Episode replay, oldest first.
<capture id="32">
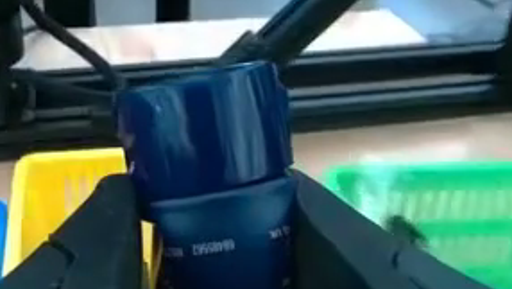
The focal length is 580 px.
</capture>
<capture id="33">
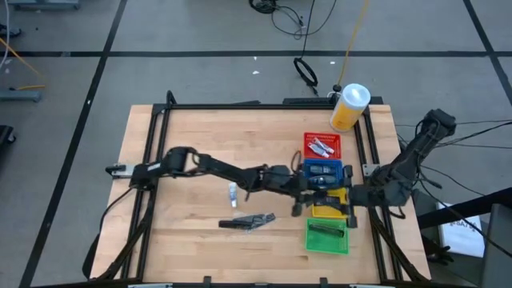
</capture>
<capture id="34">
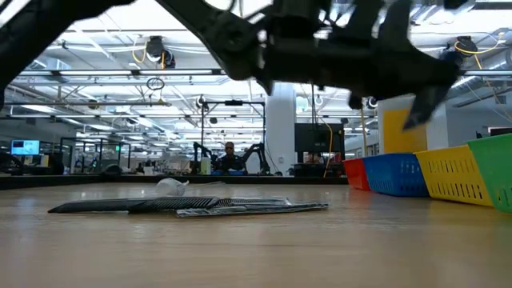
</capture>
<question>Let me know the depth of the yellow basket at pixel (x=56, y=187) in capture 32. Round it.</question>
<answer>approx. 24 cm</answer>
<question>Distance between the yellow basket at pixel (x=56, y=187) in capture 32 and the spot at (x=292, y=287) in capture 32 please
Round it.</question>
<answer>approx. 17 cm</answer>
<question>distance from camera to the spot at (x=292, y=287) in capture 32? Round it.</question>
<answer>approx. 9 cm</answer>
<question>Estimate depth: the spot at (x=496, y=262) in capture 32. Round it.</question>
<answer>approx. 29 cm</answer>
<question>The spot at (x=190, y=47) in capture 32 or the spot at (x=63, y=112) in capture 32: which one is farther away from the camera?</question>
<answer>the spot at (x=190, y=47) in capture 32</answer>
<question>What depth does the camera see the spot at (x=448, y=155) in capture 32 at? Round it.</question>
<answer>approx. 37 cm</answer>
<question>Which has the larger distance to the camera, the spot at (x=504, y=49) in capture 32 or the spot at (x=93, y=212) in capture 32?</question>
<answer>the spot at (x=504, y=49) in capture 32</answer>
